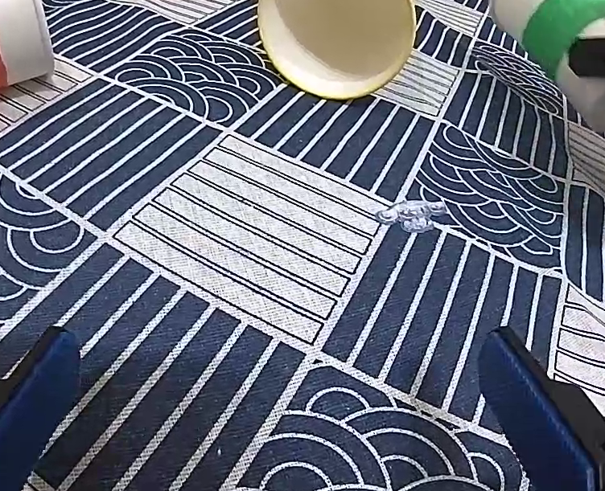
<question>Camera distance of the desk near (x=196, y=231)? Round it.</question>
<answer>It's 6in away.</answer>
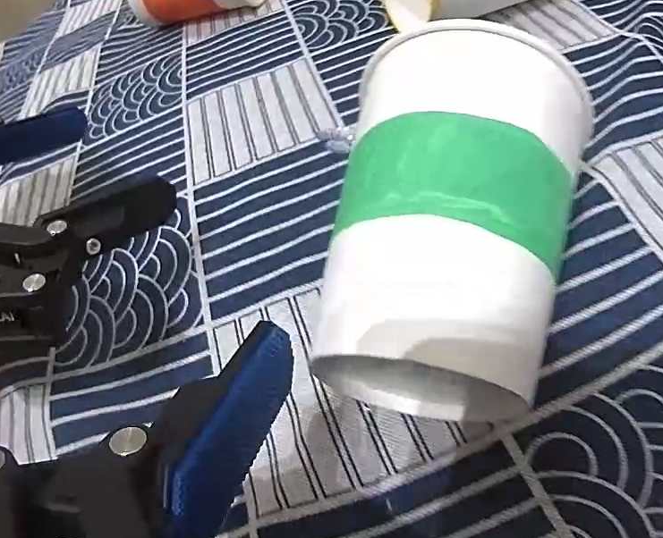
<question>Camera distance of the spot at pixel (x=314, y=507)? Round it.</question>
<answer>It's 6in away.</answer>
